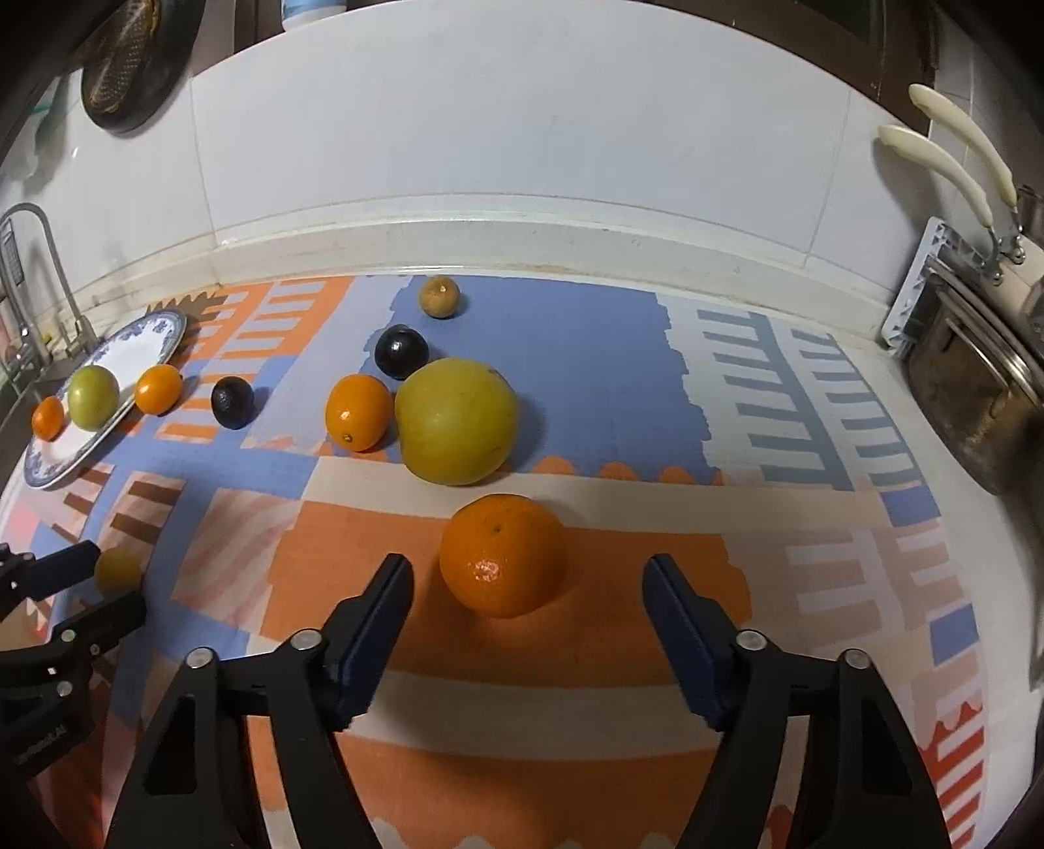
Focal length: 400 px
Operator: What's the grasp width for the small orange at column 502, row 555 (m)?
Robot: Approximately 0.038m
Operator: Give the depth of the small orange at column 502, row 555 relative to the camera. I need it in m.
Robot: Approximately 0.111m
